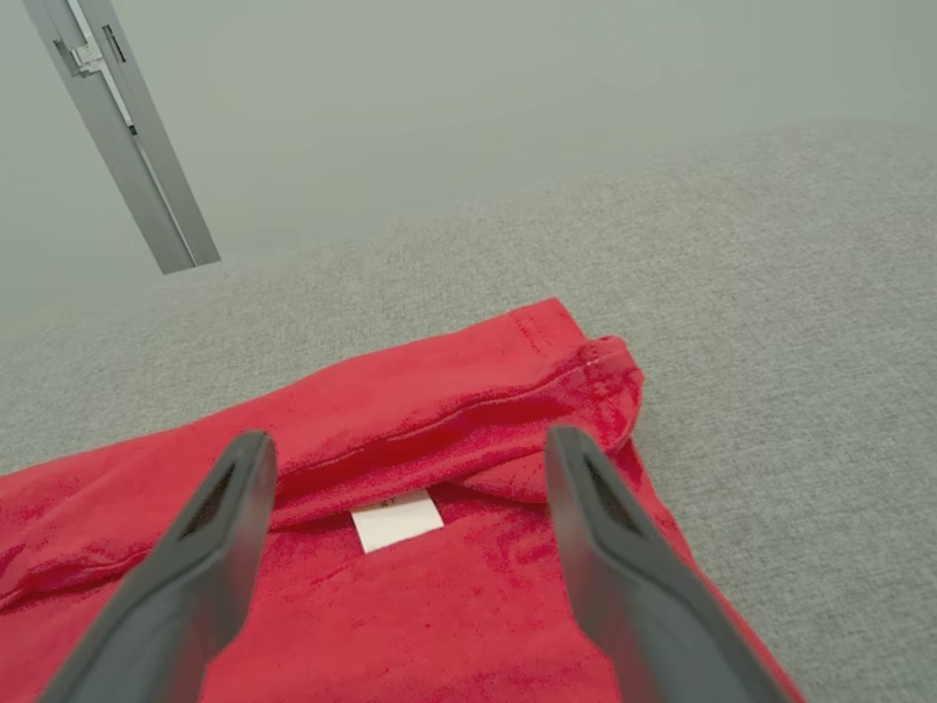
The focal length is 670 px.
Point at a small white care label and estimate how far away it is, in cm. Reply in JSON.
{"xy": [401, 518], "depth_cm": 21.1}
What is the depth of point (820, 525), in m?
0.188
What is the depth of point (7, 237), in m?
0.766
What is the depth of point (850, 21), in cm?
67.8
